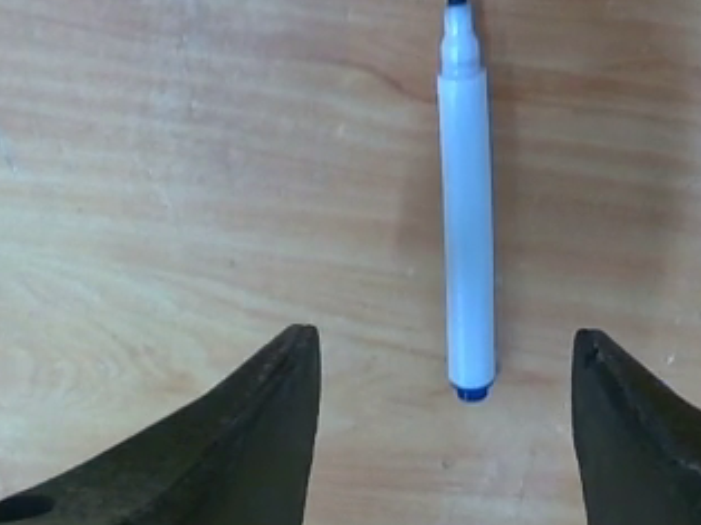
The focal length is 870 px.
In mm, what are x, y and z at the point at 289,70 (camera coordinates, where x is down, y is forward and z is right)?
(-36, 165, -11)

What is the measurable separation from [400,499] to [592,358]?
0.098 m

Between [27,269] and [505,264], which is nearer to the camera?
[505,264]

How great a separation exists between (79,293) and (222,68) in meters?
0.064

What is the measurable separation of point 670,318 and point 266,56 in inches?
3.81

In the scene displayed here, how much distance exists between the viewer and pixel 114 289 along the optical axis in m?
0.197

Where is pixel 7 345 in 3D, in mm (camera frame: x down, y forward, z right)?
(19, 209, -78)

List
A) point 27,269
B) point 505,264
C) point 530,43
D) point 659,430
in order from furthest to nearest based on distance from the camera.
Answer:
point 27,269 → point 505,264 → point 530,43 → point 659,430

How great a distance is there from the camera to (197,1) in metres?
0.162

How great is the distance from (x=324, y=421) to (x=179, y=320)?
0.131 feet

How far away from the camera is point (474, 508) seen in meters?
0.209

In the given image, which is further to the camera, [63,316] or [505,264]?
[63,316]

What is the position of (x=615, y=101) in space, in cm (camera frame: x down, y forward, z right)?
(-3.0, 15.6, 4.9)

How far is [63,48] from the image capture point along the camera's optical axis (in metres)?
0.171

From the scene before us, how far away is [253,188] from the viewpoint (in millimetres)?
178

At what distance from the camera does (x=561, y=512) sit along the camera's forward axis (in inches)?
8.07

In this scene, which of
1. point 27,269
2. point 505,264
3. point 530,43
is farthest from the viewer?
point 27,269

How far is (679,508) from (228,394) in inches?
2.29

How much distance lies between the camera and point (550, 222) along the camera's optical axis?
170 mm

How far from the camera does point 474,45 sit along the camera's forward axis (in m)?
0.150

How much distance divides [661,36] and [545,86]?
22mm

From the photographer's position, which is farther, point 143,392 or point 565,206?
point 143,392

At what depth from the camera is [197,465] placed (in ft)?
0.294
